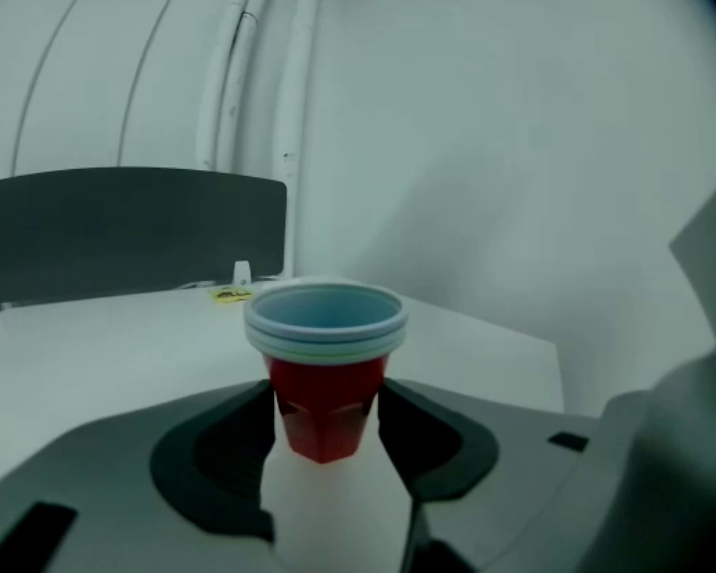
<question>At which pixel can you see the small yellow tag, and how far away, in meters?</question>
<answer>(231, 294), 0.358 m</answer>
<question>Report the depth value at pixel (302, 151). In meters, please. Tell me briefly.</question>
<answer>Depth: 0.600 m.</answer>
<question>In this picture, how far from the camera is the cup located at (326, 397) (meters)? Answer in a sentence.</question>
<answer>Its depth is about 0.075 m.</answer>
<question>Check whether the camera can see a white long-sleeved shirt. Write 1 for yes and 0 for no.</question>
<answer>0</answer>
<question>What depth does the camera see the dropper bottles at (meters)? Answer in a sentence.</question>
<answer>The camera can't see the dropper bottles from here.</answer>
